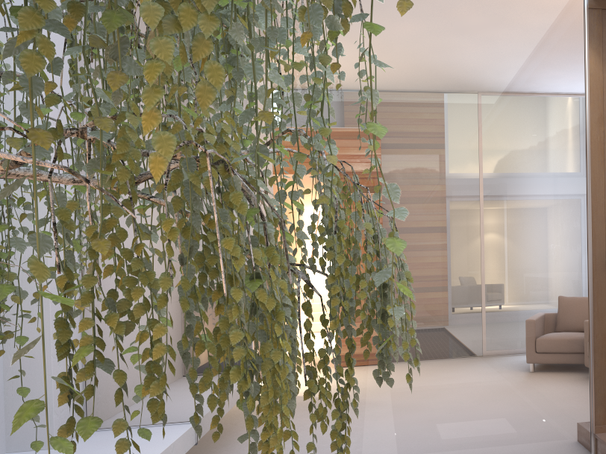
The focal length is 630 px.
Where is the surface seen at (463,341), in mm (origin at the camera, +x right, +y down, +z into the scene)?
(838, 615, 3284)

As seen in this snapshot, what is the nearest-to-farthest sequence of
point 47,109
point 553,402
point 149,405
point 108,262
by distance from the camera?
point 149,405 < point 47,109 < point 553,402 < point 108,262

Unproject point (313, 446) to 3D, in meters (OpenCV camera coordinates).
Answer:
(0.02, 0.44, 1.31)

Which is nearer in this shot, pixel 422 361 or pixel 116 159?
pixel 116 159

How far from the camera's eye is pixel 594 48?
330 centimetres

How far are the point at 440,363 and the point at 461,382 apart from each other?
160 mm

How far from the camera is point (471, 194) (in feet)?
10.9

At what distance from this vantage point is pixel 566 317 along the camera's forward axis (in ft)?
10.6

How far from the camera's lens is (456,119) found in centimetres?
337

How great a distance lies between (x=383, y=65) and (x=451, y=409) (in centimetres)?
276

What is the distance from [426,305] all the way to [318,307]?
558 mm

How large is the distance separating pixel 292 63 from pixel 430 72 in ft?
7.58

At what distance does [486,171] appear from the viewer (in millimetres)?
3331

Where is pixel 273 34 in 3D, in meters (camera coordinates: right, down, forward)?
(-0.03, -0.23, 0.82)

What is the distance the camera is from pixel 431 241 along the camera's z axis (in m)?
3.34

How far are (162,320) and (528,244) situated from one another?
2157 mm

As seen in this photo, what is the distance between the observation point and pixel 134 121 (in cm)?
96

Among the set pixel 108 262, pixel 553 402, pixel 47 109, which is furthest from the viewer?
pixel 108 262

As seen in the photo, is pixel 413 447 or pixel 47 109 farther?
pixel 413 447

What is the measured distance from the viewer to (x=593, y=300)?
321 centimetres

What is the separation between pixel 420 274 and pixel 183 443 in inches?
54.0

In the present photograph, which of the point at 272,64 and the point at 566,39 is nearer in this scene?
the point at 272,64

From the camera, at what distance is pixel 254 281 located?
96 centimetres
